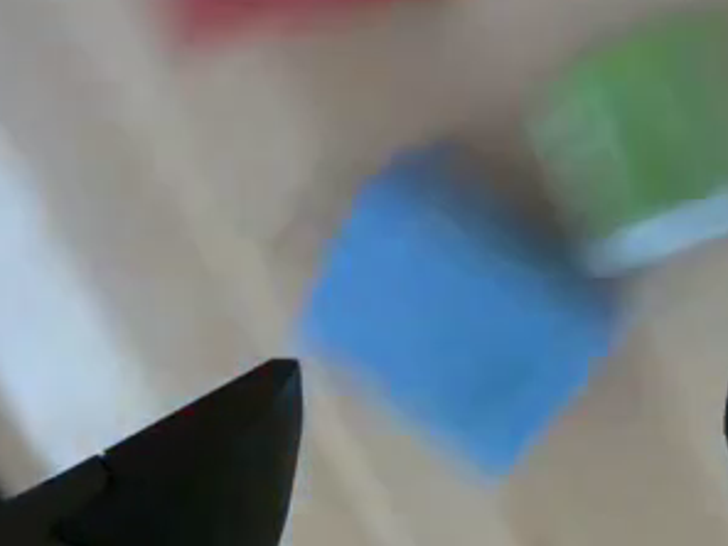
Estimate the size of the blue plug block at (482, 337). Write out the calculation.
Physical size ≈ 5.5 cm
Endpoints: (345, 222), (564, 405)
Size in the image = √((564 − 345)² + (405 − 222)²) = 285 px
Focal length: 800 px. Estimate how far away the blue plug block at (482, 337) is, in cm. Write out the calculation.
Depth = focal length × physical size ÷ size in the image = 800 × 5.5 ÷ 285 = 15.4 cm
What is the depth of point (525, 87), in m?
0.16
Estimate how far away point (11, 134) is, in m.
0.22
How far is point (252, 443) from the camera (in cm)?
8.7
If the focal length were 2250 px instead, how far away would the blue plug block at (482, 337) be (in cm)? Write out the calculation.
Depth = focal length × physical size ÷ size in the image = 2250 × 5.5 ÷ 285 = 43.4 cm
